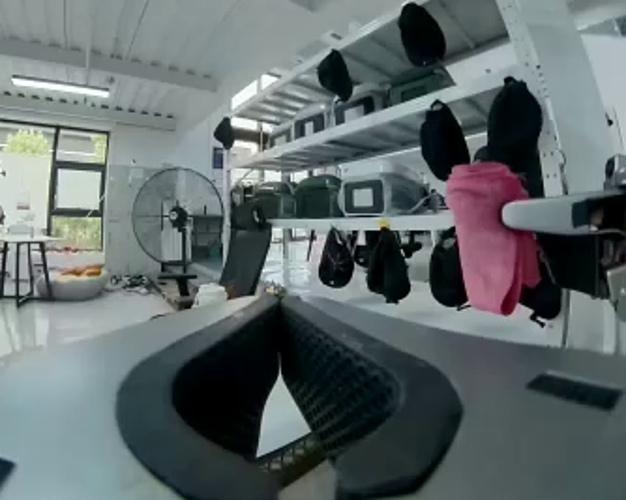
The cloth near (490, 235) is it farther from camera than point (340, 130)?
No

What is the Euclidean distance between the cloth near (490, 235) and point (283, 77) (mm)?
1580 mm

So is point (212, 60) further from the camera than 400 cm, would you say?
No

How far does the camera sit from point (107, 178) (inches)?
145.4 in

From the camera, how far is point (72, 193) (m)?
3.716 m

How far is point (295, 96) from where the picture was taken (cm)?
169.2 cm

